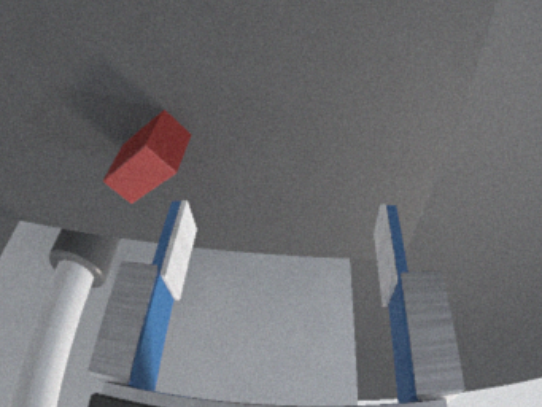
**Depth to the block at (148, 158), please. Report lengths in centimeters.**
27.0 cm

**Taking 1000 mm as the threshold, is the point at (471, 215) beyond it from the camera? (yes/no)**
yes

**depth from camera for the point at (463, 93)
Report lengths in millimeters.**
256 mm

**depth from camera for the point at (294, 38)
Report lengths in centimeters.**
24.1 cm

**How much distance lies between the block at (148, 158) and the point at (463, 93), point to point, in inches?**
9.6 in

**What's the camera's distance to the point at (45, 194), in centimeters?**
39.5 cm

